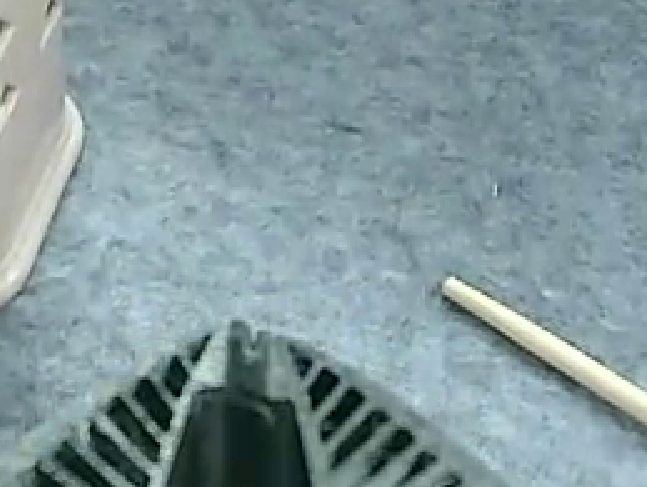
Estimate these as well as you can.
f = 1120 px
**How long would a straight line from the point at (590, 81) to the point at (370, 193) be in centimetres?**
8.0

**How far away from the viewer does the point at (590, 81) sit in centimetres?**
30.7

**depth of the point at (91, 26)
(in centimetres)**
29.3

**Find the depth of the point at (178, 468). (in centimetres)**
11.4

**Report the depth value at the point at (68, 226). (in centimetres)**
25.0

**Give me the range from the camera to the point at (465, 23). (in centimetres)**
31.6

